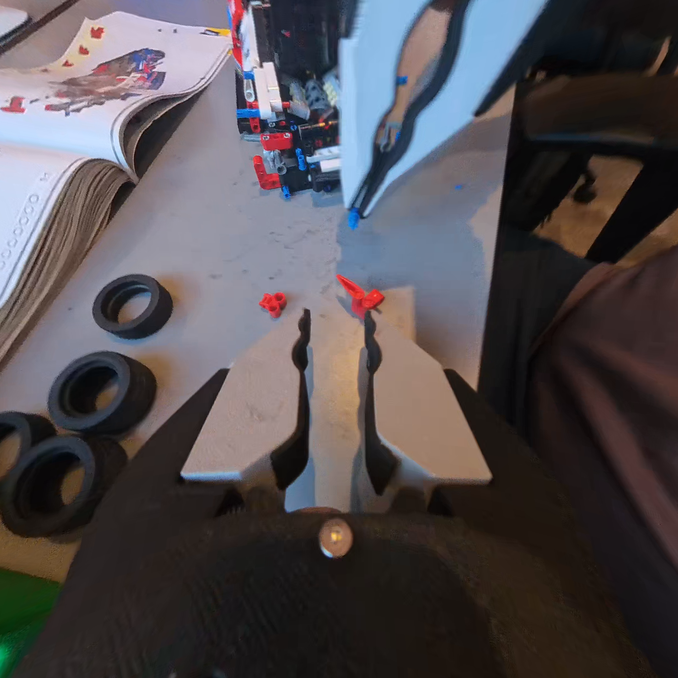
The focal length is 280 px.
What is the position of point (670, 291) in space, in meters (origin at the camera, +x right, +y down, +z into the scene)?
(0.210, -0.030, 0.180)

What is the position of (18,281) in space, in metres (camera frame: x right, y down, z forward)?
(-0.201, -0.036, 0.178)

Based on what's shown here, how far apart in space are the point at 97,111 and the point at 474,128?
31.2cm

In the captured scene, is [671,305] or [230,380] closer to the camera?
[230,380]

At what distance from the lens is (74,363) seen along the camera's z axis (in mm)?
154

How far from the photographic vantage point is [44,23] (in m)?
0.37

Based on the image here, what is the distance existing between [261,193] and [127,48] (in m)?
0.30

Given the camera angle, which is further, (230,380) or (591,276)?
(591,276)

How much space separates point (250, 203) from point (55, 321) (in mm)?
157

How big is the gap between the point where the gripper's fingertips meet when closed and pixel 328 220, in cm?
10.2

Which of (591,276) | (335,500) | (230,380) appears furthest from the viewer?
(591,276)

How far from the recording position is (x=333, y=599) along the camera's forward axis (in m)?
0.04

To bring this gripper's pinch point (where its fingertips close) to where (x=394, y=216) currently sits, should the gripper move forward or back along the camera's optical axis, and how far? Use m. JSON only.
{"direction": "forward", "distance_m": 0.065}

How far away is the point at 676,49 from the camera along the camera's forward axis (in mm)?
699

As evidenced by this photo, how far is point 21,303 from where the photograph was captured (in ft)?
0.59

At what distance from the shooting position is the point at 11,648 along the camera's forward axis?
0.282 ft

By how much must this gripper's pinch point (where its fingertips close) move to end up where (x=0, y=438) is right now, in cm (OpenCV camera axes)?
(-18.8, 7.1, 0.6)

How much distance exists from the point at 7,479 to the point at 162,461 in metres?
0.13

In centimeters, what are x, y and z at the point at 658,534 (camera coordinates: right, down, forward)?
(15.6, 9.5, 13.9)

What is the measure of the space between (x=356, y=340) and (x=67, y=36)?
54.0cm

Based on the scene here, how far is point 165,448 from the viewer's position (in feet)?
0.23

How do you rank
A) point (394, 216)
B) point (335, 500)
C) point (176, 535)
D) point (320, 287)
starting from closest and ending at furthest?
point (176, 535)
point (335, 500)
point (320, 287)
point (394, 216)

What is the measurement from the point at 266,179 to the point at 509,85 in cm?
16.8

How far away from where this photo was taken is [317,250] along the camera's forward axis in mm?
207

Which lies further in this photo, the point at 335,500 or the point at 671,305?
the point at 671,305

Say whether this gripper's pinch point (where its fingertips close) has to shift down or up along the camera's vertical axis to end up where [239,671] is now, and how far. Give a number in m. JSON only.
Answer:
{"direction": "down", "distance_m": 0.058}

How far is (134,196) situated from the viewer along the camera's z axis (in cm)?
23.5
